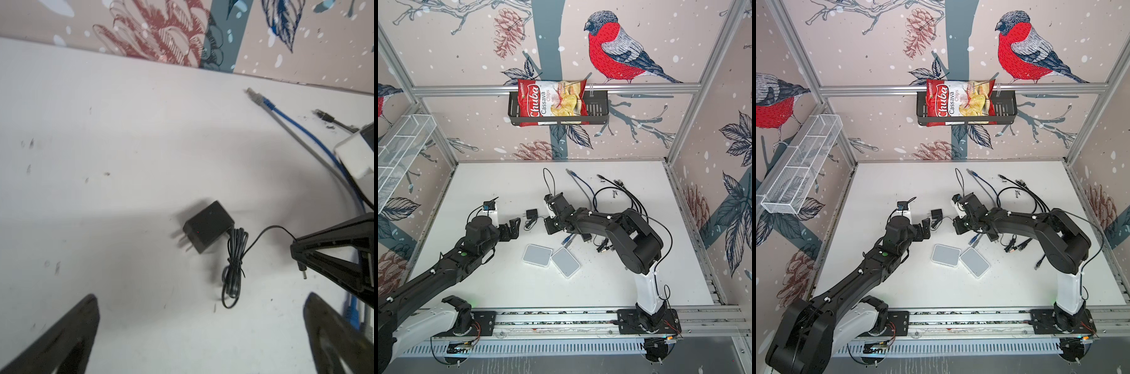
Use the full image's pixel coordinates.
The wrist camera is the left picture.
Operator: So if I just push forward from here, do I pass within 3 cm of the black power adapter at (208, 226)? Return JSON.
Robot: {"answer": false}
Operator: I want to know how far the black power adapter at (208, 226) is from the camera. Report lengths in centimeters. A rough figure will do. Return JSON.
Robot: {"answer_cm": 24}
